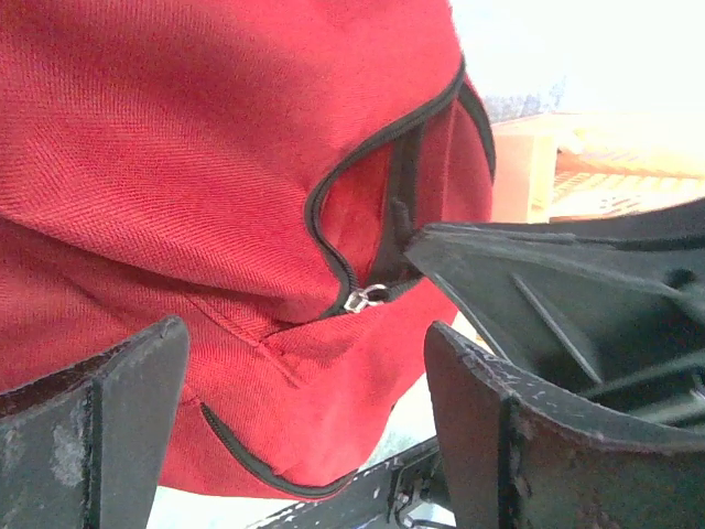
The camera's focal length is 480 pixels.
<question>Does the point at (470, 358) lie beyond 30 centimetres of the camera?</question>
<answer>no</answer>
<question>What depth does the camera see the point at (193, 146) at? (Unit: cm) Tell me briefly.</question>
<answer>Depth: 15.4 centimetres.</answer>
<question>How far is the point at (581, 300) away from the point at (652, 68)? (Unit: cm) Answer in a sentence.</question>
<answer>The distance is about 77.1 centimetres.</answer>
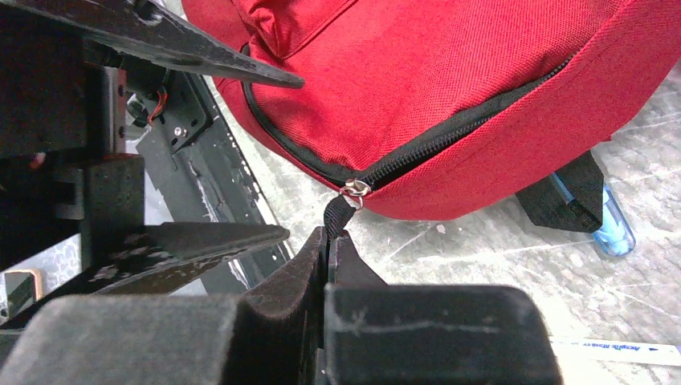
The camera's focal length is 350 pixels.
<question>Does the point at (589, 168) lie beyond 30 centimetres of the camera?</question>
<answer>no</answer>
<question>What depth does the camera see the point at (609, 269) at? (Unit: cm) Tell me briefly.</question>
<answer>Depth: 24.5 centimetres.</answer>
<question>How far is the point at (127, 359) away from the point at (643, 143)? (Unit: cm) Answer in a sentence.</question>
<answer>The distance is about 30.9 centimetres.</answer>
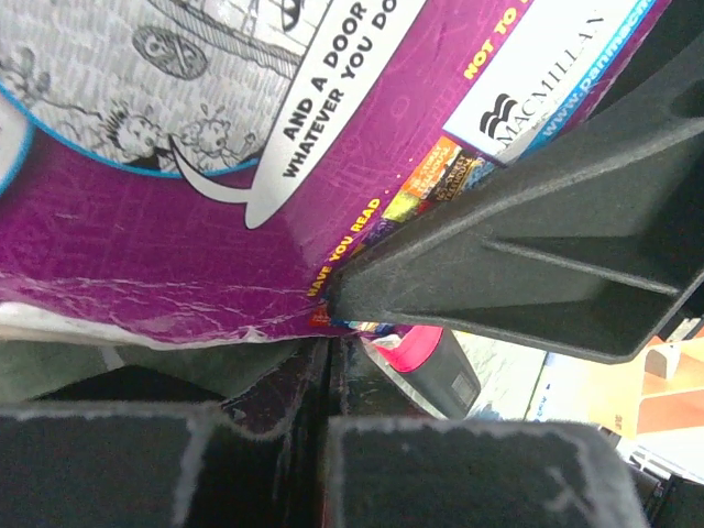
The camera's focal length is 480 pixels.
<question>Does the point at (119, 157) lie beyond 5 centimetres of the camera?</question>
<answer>yes</answer>
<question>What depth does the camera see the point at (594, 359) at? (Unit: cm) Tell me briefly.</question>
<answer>Depth: 11.3 centimetres.</answer>
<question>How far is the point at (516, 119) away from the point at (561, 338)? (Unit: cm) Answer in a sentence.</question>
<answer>The distance is about 5.3 centimetres.</answer>
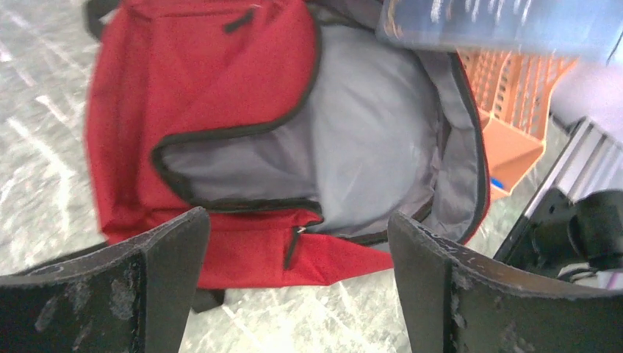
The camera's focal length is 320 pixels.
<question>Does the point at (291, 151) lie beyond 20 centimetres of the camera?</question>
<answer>yes</answer>
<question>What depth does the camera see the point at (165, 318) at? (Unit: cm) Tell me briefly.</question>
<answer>Depth: 10.4 centimetres.</answer>
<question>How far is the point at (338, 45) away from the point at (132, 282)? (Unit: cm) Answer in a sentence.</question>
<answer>The distance is about 34.8 centimetres.</answer>
